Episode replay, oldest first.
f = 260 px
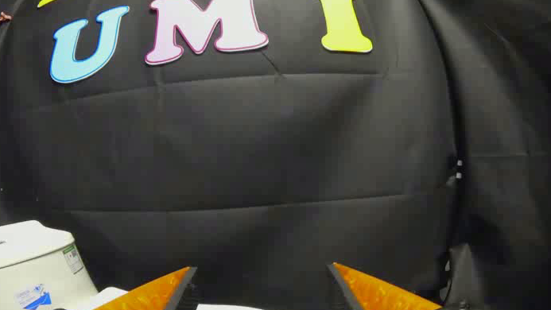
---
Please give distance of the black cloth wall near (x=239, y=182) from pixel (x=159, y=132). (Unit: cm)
24.6cm.

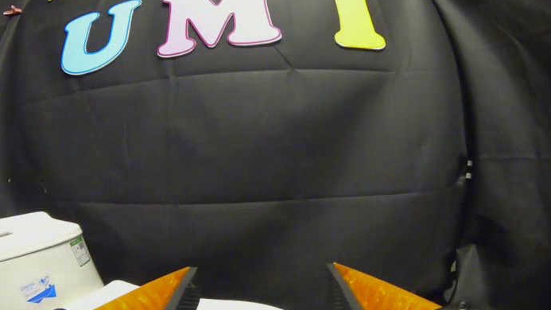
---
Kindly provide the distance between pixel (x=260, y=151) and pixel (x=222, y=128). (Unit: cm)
11.1cm.

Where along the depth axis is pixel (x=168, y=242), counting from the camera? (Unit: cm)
59.9cm.

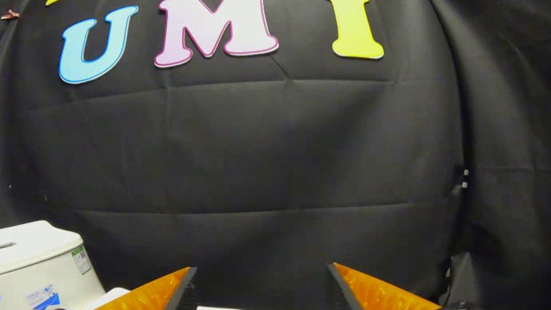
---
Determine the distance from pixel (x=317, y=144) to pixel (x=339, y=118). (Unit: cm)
9.4cm.

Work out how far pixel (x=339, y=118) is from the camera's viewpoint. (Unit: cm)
61.9cm.

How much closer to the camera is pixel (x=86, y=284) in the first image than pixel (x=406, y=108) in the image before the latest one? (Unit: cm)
26.3cm.

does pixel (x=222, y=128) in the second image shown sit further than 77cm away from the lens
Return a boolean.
False

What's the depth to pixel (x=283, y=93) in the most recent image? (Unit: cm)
61.1cm.

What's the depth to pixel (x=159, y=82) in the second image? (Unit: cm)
58.8cm.

